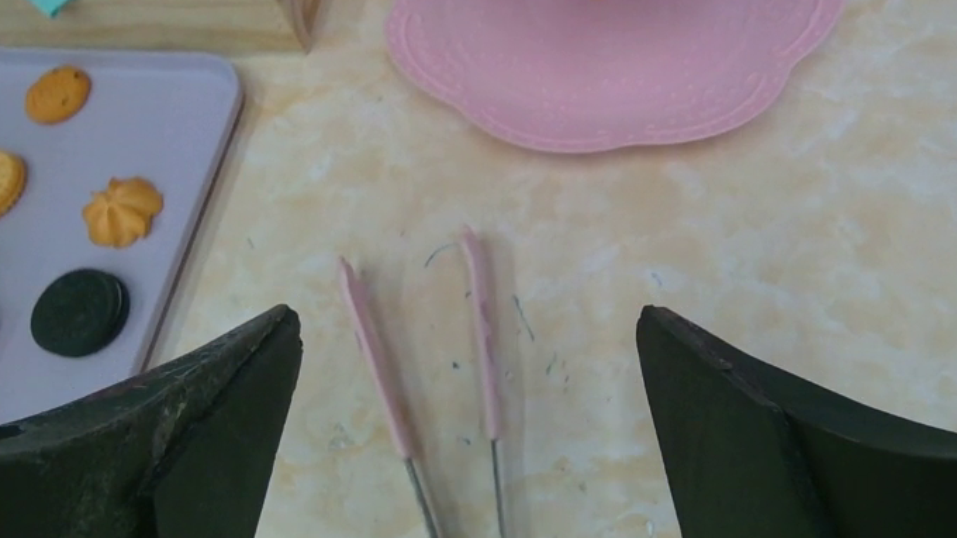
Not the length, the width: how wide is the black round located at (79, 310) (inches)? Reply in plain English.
Width-wise, the black round located at (79, 310) comes in at 1.9 in.

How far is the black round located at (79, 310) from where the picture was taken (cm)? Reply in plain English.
The z-distance from the camera to the black round located at (79, 310) is 30.5 cm.

